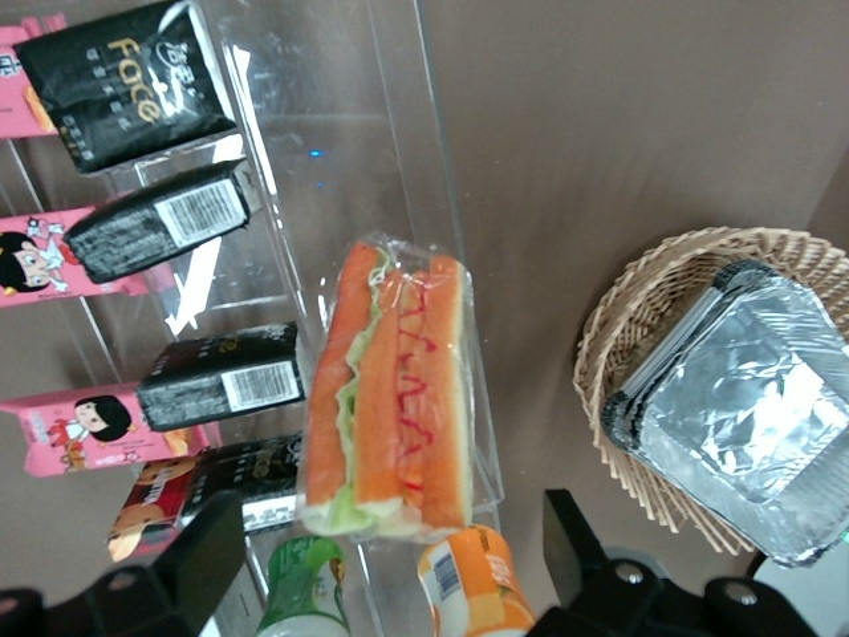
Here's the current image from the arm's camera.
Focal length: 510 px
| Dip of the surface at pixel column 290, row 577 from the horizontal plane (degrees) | 87 degrees |
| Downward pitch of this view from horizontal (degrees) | 69 degrees |
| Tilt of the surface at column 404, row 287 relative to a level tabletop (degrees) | 64 degrees |
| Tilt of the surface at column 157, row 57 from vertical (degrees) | 86 degrees |
